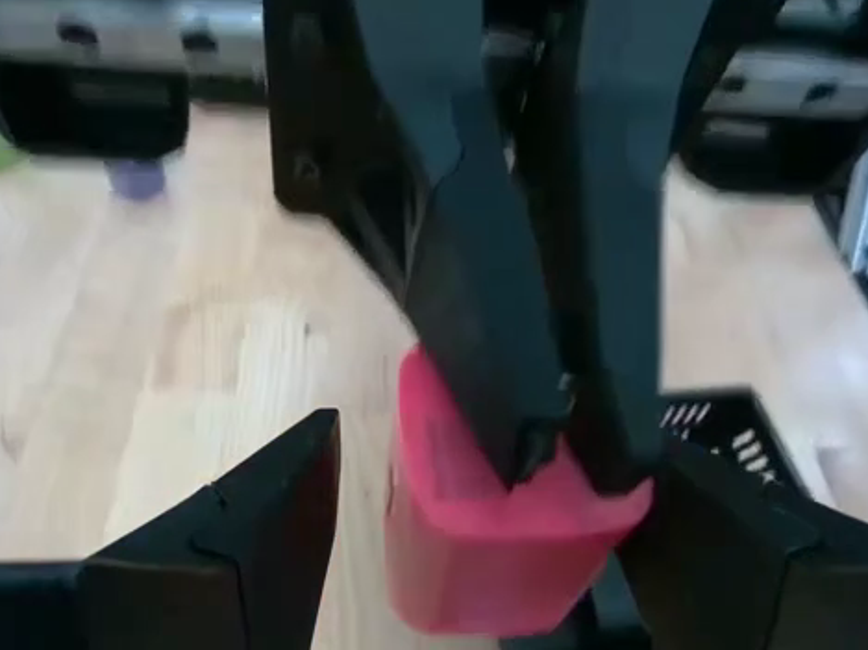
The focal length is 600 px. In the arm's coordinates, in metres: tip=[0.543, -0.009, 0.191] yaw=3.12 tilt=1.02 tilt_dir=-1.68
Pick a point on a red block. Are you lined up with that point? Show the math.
Red block: at (483, 537)
Going straight down, the gripper lands at: (460, 427)
Gap right in the picture ≈ -0.003 m
Gap up in the picture ≈ -0.028 m
Picture right, in the arm's axes = (cos(yaw), sin(yaw)) = (cos(3.12), sin(3.12)) = (-1.000, 0.022)
Picture up, in the arm's axes = (-sin(yaw), cos(yaw)) = (-0.022, -1.000)
Move = gap right × picture right + gap up × picture up = -0.003 × (-1.000, 0.022) + (-0.028) × (-0.022, -1.000) = (0.004, 0.028) m
Goal = tip + move = (0.543, -0.009) + (0.004, 0.028) = (0.547, 0.019) m
Distance to move = √(0.004² + 0.028²) = 0.028 m
Lined up (within 0.02 m)? 0.028 ≥ 0.02, so no
